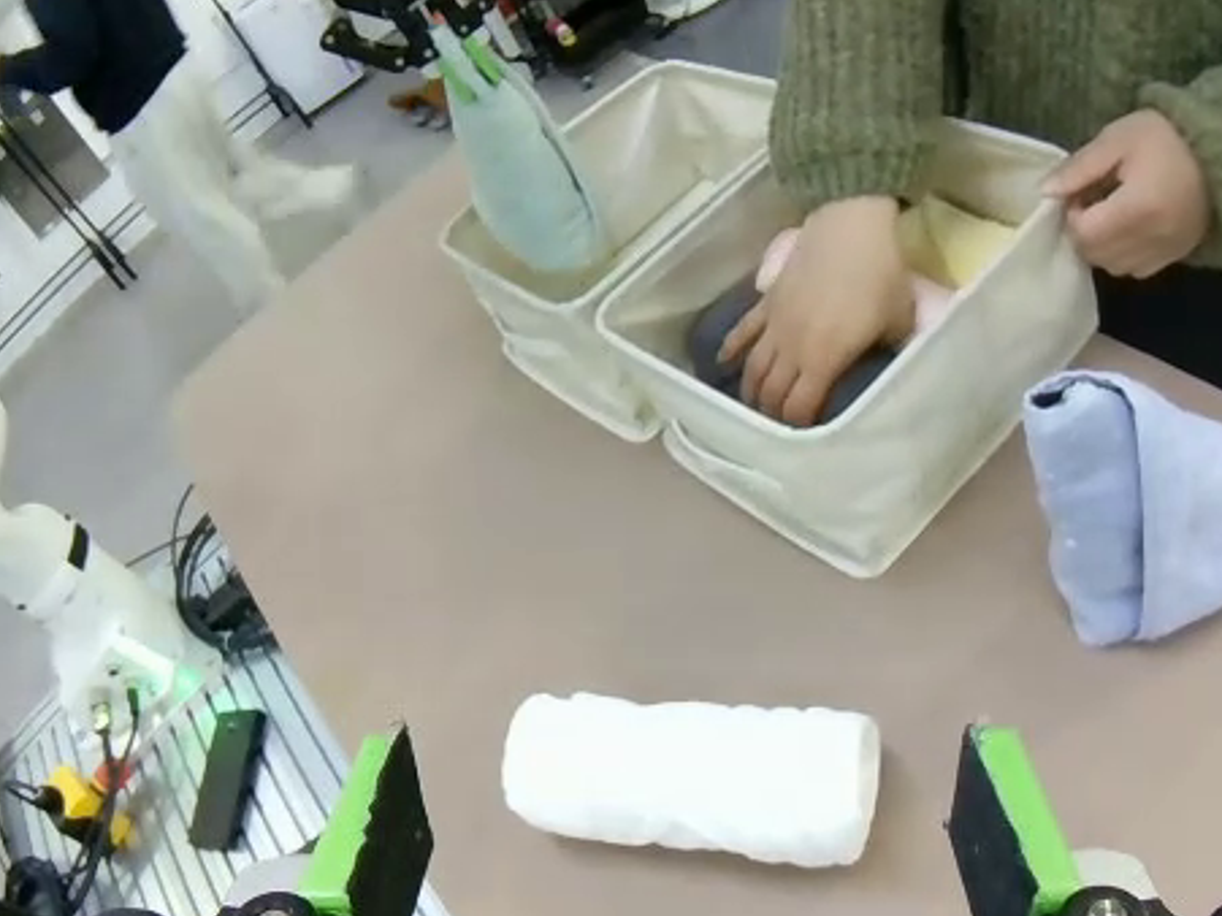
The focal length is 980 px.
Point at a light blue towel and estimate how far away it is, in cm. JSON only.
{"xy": [1182, 510], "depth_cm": 44.8}
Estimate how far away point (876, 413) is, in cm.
52.7
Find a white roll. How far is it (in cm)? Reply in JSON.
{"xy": [770, 787], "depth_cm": 47.5}
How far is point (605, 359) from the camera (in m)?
0.692
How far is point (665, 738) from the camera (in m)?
0.514
